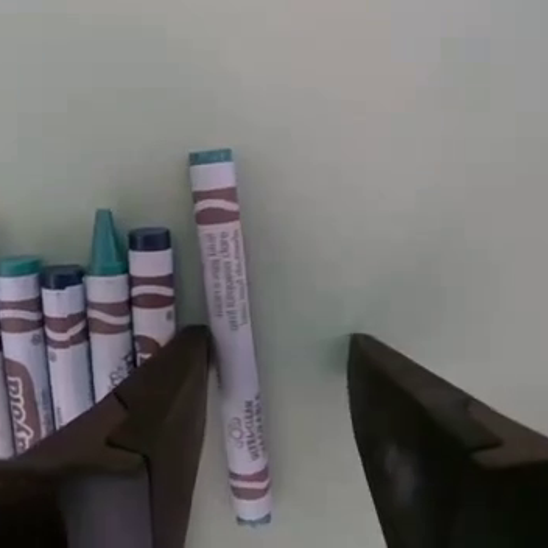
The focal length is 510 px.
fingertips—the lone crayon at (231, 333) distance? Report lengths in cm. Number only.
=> 1.4
